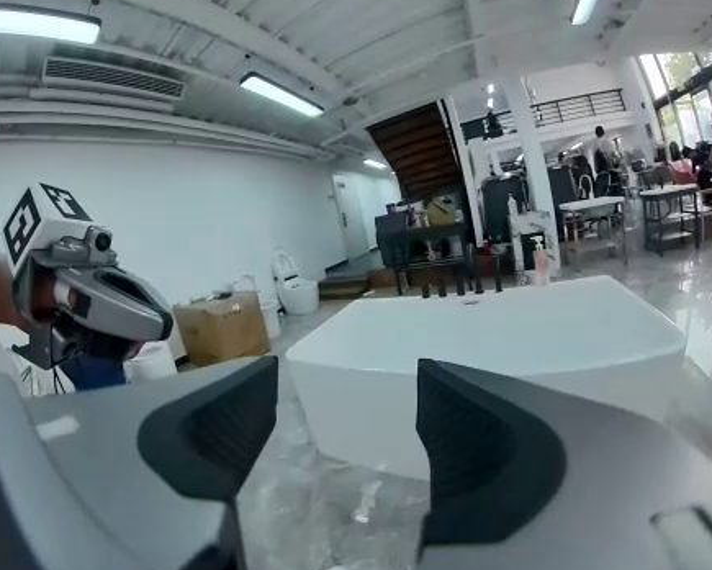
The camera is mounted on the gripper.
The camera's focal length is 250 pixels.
Along the camera's viewing axis, the pink bottle located at (540, 262) is 108 centimetres out.
As the crow flies, point (401, 344) to the pink bottle located at (540, 262) is 87 centimetres.
Measured in 3D, the distance from point (344, 128) to point (462, 339) is 397 centimetres.
In the comparison between point (462, 339) and point (344, 128), the closer to the camera is point (462, 339).
The distance between the lens and point (393, 46) is 187 centimetres.
Between point (460, 40) and point (401, 344), the more distant from the lens is point (460, 40).
Point (380, 61) lies at roughly 212 centimetres from the camera.
